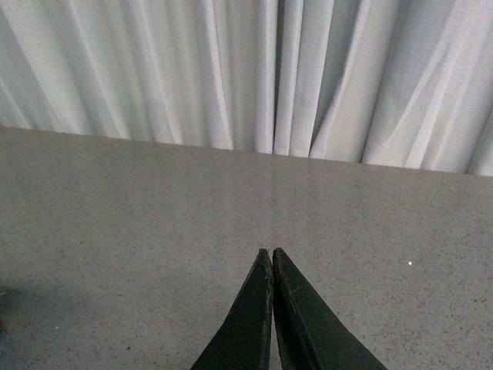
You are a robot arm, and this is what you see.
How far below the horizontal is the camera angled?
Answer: 32°
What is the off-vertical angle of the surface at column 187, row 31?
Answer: 2°
